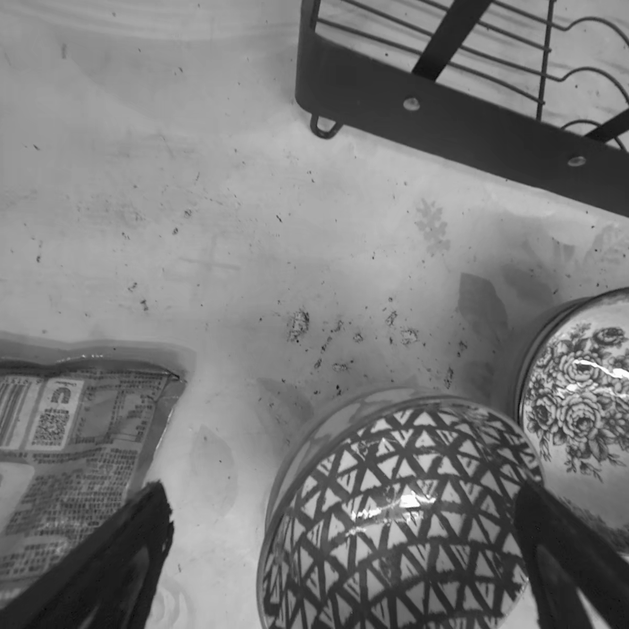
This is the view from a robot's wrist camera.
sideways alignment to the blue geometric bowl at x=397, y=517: right: 28 millimetres
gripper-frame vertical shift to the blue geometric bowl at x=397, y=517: down: 83 millimetres
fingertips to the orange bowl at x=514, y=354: 130 millimetres
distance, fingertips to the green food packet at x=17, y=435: 156 millimetres
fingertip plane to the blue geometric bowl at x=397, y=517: 52 millimetres
